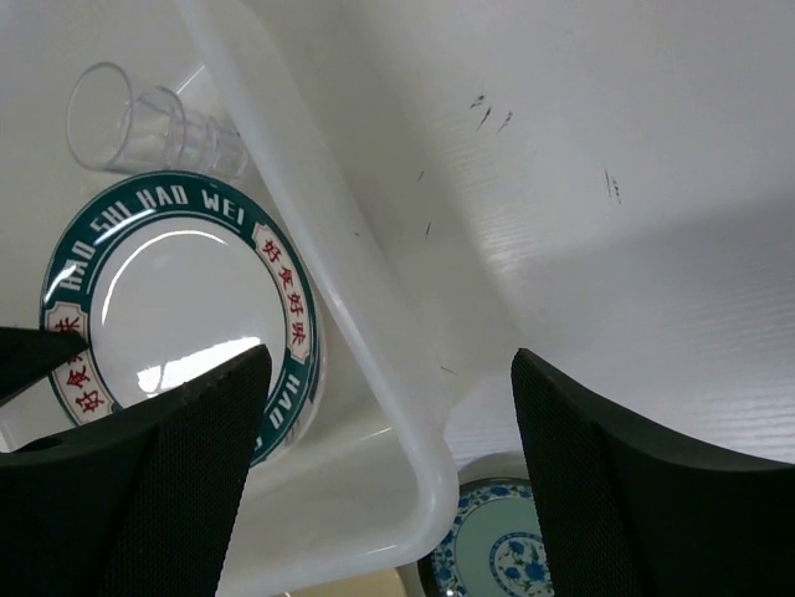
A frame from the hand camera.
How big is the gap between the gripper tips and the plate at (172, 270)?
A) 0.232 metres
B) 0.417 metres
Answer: A) 0.232 metres
